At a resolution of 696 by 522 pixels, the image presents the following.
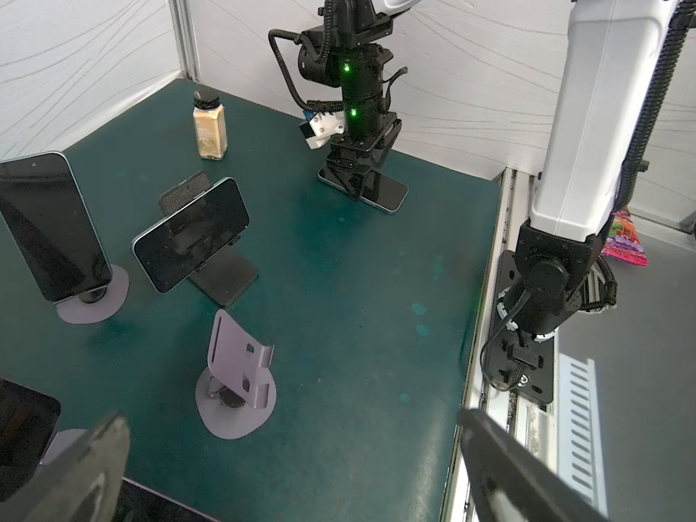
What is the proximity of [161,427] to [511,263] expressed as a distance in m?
0.494

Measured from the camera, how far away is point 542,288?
387 millimetres

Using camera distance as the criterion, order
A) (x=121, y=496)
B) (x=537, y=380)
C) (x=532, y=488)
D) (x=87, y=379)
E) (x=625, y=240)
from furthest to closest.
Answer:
(x=625, y=240)
(x=537, y=380)
(x=87, y=379)
(x=121, y=496)
(x=532, y=488)

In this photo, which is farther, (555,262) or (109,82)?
(109,82)

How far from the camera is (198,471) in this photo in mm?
325

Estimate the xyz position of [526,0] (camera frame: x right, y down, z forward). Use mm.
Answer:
(249, -347, 511)

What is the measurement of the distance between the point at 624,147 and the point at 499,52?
13.29 inches

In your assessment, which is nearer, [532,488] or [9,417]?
[532,488]

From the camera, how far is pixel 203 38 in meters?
0.705

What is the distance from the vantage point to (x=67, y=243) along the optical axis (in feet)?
1.049

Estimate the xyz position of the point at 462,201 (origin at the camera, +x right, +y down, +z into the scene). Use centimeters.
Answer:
(18.7, -9.6, 61.4)

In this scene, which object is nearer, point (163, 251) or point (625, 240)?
point (163, 251)

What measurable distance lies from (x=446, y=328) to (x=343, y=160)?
0.848 ft

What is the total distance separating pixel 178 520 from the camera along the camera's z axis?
213 millimetres

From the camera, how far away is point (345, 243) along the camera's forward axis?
520mm

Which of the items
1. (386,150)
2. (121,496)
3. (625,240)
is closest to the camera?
(121,496)

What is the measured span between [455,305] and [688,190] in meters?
0.439

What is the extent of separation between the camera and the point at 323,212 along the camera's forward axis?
1.799 feet

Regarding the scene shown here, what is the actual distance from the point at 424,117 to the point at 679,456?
0.538 meters

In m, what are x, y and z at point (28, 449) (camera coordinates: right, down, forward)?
(-0.252, 0.140, 0.246)

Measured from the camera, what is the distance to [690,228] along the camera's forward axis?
651mm

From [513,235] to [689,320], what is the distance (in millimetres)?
223

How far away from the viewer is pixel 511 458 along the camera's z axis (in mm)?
86
